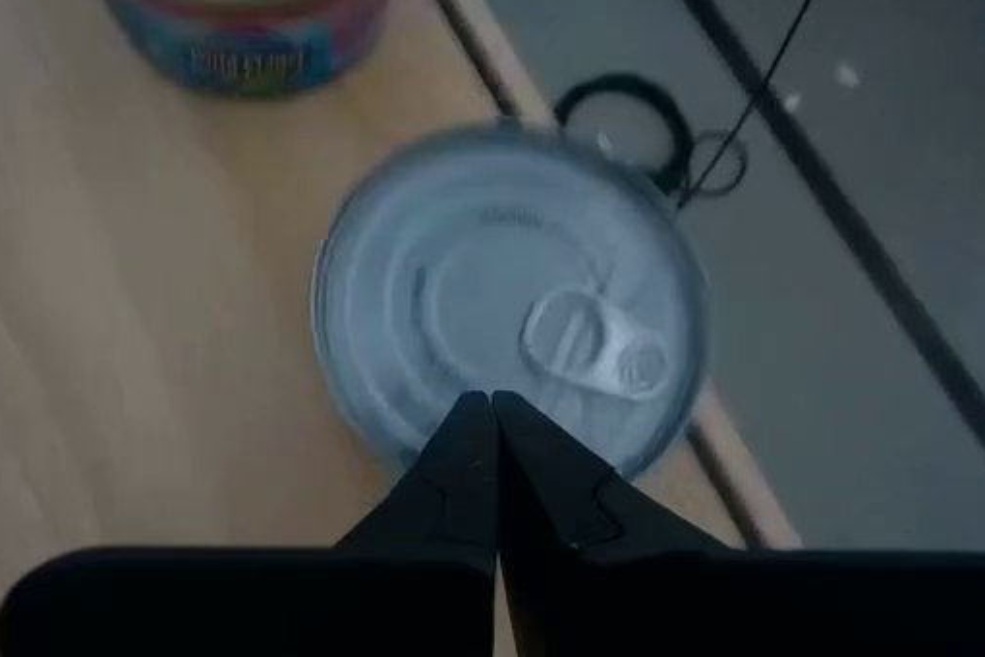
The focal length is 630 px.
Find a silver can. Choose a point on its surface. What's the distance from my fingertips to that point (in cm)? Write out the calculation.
Where the fingertips would meet: at (487, 421), depth ≈ 10.9 cm
Silver can: at (508, 325), depth ≈ 13.2 cm
Ahead = object depth - fingertip depth = 13.2 - 10.9 = 2.3 cm
Right of the fingertips ≈ 0.7 cm
Down from the fingertips ≈ -1.6 cm
Total distance = sqrt(ahead^2 + right^2 + down^2) = sqrt(2.3^2 + 0.7^2 + (-1.6)^2) = 2.9 cm
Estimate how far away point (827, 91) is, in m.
1.273
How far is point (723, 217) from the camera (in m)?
1.168
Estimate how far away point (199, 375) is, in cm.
15.0
